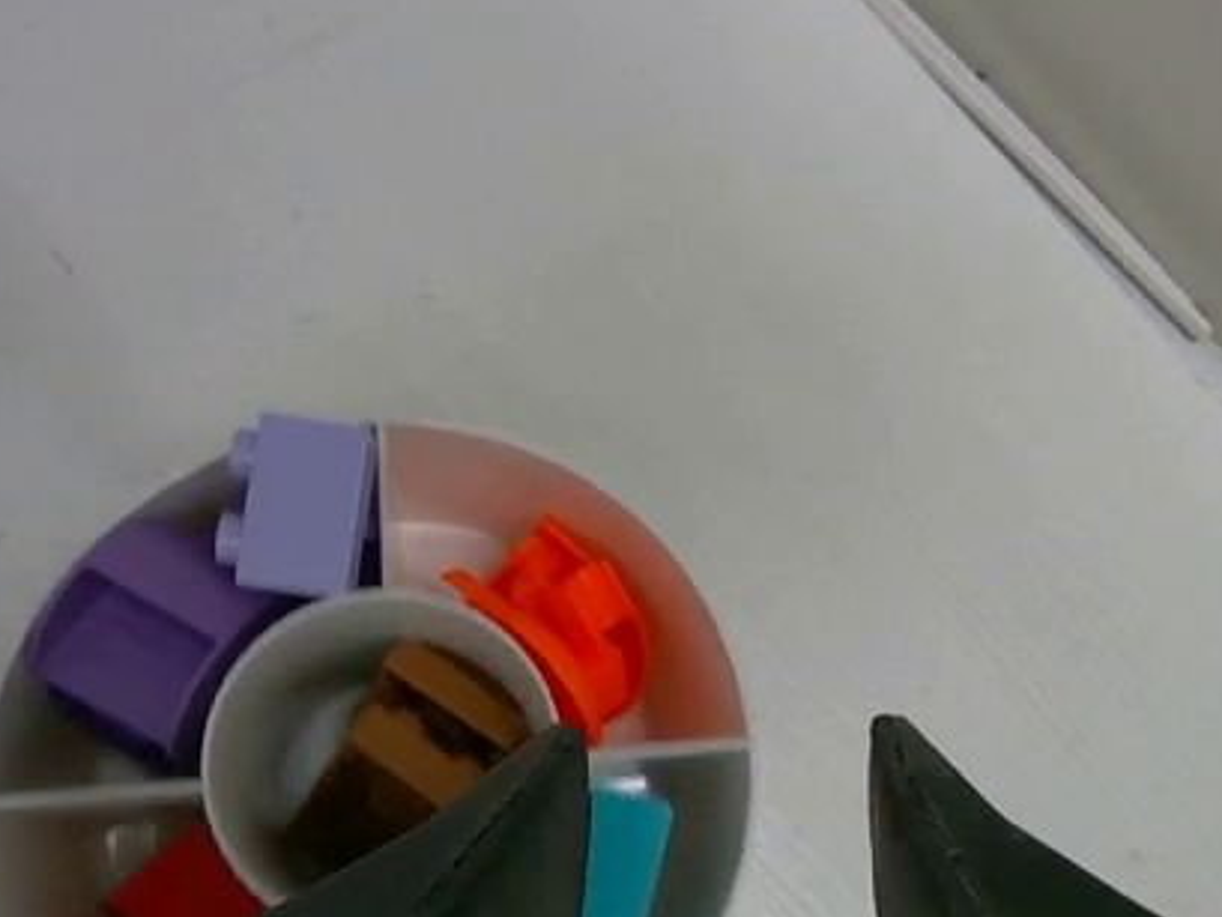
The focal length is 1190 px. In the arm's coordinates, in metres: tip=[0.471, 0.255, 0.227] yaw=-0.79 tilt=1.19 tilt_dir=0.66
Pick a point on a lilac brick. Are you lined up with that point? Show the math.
Lilac brick: at (297, 533)
Where the gripper would land if lowered straight down: (554, 862)
Error right in the picture ≈ -0.062 m
Error up in the picture ≈ 0.048 m
Picture right, in the arm's axes = (cos(yaw), sin(yaw)) = (cos(-0.79), sin(-0.79)) = (0.704, -0.710)
Picture up, in the arm's axes = (-sin(yaw), cos(yaw)) = (0.710, 0.704)
Move = error right × picture right + error up × picture up = -0.062 × (0.704, -0.710) + 0.048 × (0.710, 0.704) = (-0.010, 0.078) m
Target = tip + move = (0.471, 0.255) + (-0.010, 0.078) = (0.461, 0.333) m
Length of the move = √((-0.010)² + 0.078²) = 0.079 m
Lined up (within 0.02 m)? 0.079 ≥ 0.02, so no
